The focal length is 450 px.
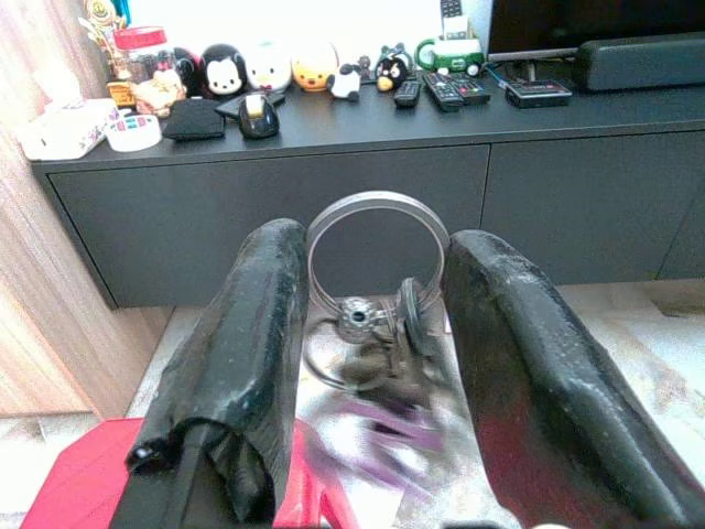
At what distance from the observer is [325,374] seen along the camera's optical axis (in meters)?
0.105

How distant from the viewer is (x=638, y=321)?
3.643ft

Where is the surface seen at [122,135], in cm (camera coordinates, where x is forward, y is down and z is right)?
(77.5, -21.2, -39.9)

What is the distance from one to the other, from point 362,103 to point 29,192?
62.2 cm

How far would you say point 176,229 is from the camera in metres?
0.842

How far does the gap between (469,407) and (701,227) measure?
1000mm

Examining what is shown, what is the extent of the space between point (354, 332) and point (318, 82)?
3.112 ft

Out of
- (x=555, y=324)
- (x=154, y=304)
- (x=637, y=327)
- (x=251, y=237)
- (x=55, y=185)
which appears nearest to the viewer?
(x=555, y=324)

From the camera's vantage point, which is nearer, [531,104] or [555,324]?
[555,324]

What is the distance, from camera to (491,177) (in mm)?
784

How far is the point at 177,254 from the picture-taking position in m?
0.874

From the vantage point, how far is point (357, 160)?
2.519 ft

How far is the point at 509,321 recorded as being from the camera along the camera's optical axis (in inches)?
2.51

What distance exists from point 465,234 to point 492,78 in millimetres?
967

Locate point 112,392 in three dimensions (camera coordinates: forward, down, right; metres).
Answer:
(0.953, 0.292, -0.512)

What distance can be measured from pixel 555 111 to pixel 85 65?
941mm

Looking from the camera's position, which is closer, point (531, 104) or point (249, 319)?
point (249, 319)

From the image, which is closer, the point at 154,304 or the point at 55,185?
the point at 55,185

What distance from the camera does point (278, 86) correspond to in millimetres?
973

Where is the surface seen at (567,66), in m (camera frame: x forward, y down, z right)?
(0.927, -0.395, 0.449)

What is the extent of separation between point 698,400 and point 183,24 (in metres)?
1.375

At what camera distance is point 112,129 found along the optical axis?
78.0 cm

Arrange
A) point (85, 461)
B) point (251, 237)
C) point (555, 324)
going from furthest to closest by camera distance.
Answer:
point (85, 461) > point (251, 237) > point (555, 324)
